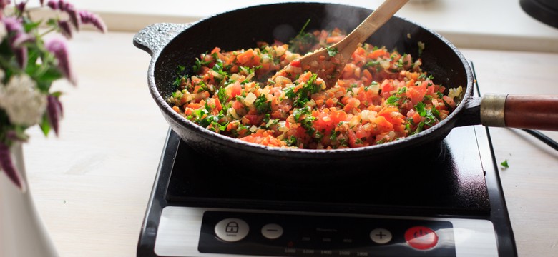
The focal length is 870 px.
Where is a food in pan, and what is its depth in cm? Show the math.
Pixel: (307, 99)
Endpoints: (174, 93), (453, 99)
Apparent size = √((453 - 174)² + (99 - 93)²) = 279 px
True size ≈ 22.4 cm
Distance from the camera = focal length × true size / apparent size = 870 × 22.4 / 279 = 69.8 cm
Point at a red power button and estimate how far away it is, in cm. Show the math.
Pixel: (421, 238)
Endpoints: (405, 235), (437, 240)
Apparent size = √((437 - 405)² + (240 - 235)²) = 32 px
True size ≈ 2.3 cm
Distance from the camera = focal length × true size / apparent size = 870 × 2.3 / 32 = 62.5 cm
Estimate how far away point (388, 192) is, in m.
0.638
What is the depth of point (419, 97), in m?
0.701
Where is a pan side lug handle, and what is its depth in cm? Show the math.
Pixel: (157, 36)
Endpoints: (134, 45), (191, 23)
Apparent size = √((191 - 134)² + (45 - 23)²) = 61 px
True size ≈ 5.1 cm
Distance from the camera = focal length × true size / apparent size = 870 × 5.1 / 61 = 72.7 cm
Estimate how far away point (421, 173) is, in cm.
66.0
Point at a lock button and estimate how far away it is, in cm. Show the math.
Pixel: (232, 229)
Endpoints: (214, 230), (249, 228)
Apparent size = √((249 - 214)² + (230 - 228)²) = 35 px
True size ≈ 2.4 cm
Distance from the camera = focal length × true size / apparent size = 870 × 2.4 / 35 = 59.7 cm
